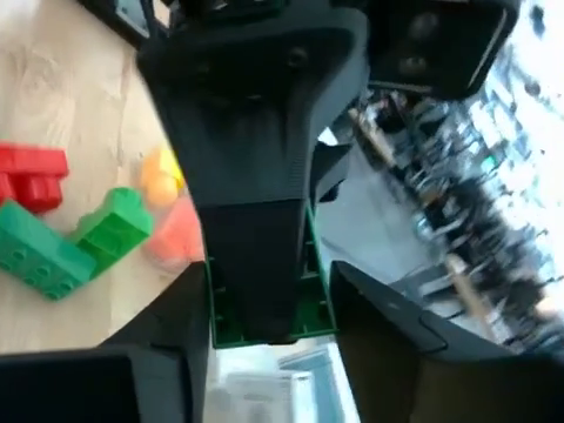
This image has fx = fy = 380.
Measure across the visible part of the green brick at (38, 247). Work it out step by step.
True size ≈ 3.5 cm
Opposite edges: (18, 276), (51, 230)
Size in the image = sqrt((51 - 18)^2 + (276 - 230)^2) = 57 px
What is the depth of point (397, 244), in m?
4.96
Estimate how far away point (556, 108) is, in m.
3.97
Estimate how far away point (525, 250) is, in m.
3.87
